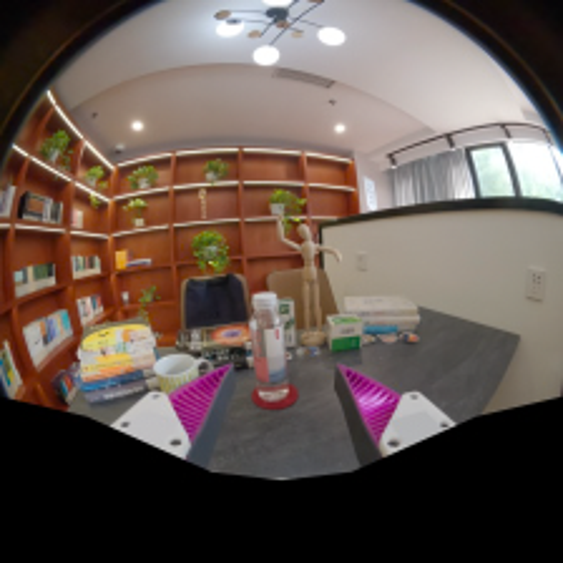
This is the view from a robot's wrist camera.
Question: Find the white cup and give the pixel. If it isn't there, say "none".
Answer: x=177, y=368

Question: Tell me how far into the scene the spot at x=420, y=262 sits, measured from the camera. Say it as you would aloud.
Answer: Seventy-five centimetres.

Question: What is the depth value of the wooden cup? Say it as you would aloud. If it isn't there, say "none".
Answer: none

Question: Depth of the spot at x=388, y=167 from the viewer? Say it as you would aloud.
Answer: Two hundred fifty-eight centimetres.

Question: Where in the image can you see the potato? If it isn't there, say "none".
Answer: none

